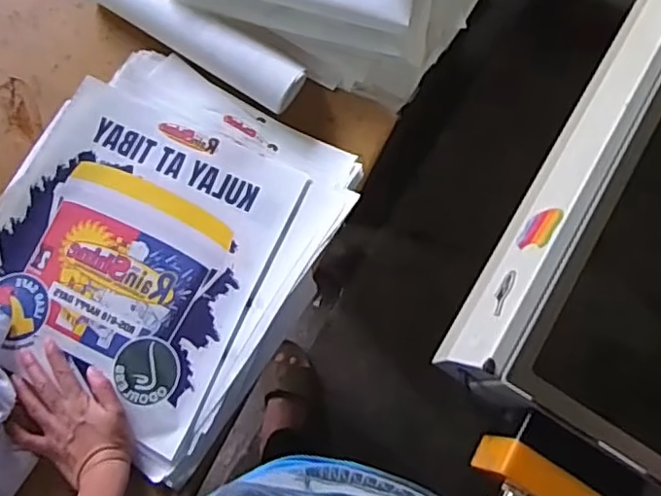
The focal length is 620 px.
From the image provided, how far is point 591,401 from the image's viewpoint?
1.393 m

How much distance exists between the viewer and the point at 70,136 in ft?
2.354

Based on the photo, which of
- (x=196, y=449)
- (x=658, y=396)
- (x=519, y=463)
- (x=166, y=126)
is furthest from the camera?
(x=658, y=396)

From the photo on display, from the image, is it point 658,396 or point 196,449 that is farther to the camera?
point 658,396

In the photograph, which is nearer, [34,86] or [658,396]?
[34,86]

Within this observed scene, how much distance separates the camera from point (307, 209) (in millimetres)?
730

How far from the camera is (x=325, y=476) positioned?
486 mm

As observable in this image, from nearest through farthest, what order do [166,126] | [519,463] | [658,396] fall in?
1. [519,463]
2. [166,126]
3. [658,396]

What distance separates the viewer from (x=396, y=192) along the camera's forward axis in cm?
146.8

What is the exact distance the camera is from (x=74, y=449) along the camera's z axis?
0.625 meters

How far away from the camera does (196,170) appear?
73.4 cm

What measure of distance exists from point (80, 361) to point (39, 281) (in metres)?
0.105

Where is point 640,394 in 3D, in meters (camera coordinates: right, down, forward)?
(0.611, 0.290, 1.374)

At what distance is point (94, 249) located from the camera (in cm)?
69.3

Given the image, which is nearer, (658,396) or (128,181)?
(128,181)

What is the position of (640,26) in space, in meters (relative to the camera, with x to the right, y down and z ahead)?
(0.342, -0.250, 0.734)

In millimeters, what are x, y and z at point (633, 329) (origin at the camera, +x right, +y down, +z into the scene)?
(622, 165, 1417)

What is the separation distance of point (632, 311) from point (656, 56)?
34.09 inches

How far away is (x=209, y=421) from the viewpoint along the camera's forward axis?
664 mm

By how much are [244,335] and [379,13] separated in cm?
42.1

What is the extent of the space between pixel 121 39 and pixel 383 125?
36.5 centimetres

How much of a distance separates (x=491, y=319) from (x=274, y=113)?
0.354 meters

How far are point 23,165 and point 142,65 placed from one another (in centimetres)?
19.6
